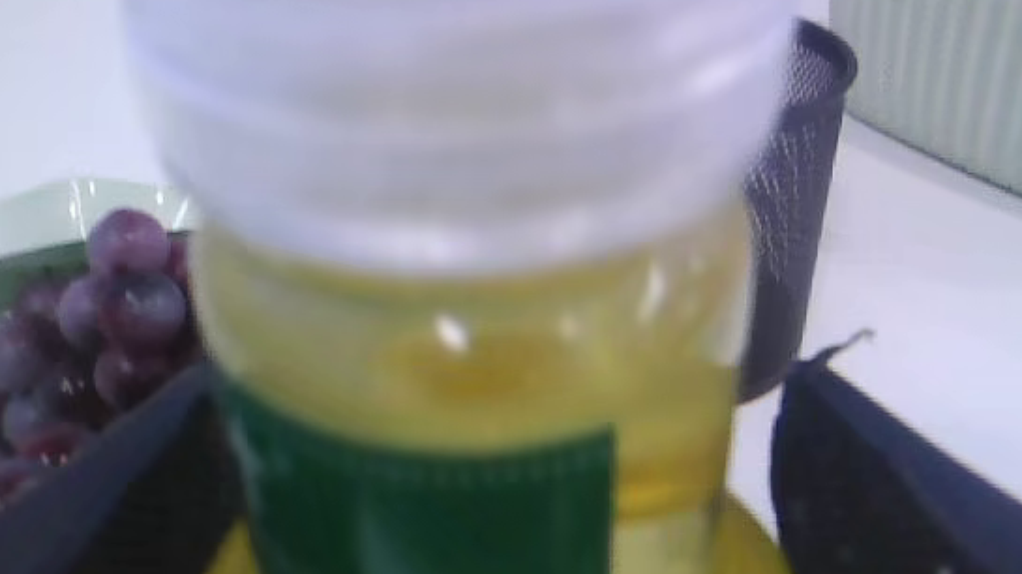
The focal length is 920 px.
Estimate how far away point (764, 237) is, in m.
0.263
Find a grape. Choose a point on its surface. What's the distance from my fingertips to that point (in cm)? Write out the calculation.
Where the fingertips would meet: at (505, 424), depth ≈ 12.0 cm
Grape: at (126, 241), depth ≈ 22.0 cm
Forward = object depth - fingertip depth = 22.0 - 12.0 = 10.0 cm
Right of the fingertips ≈ -8.8 cm
Down from the fingertips ≈ -1.8 cm
Distance = √(forward² + right² + down²) = √(10.0² + (-8.8)² + (-1.8)²) = 13.4 cm
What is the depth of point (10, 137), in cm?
46.5
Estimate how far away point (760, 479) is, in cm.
26.9
